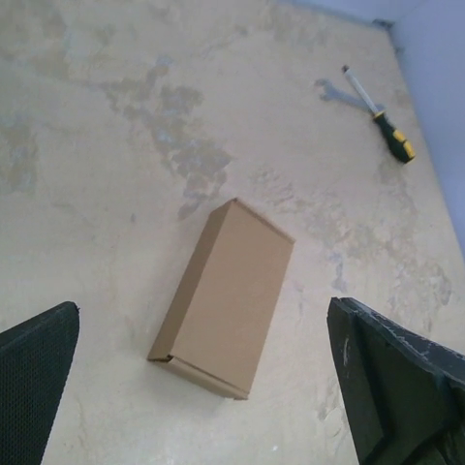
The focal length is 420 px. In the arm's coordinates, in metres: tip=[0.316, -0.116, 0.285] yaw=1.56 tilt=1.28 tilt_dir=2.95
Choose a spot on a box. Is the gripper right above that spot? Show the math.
Box: at (208, 344)
Where the gripper would land: (57, 361)
Offset right in the image ≈ 0.120 m
Offset up in the image ≈ 0.018 m
Image right, in the arm's axes = (cos(yaw), sin(yaw)) = (cos(1.56), sin(1.56)) = (0.011, 1.000)
Image up, in the arm's axes = (-sin(yaw), cos(yaw)) = (-1.000, 0.011)
Move = offset right × image right + offset up × image up = 0.120 × (0.011, 1.000) + 0.018 × (-1.000, 0.011) = (-0.017, 0.120) m
New position = tip + move = (0.316, -0.116) + (-0.017, 0.120) = (0.299, 0.004) m
Length of the move = √((-0.017)² + 0.120²) = 0.121 m
Lined up (within 0.02 m)? 0.121 ≥ 0.02, so no
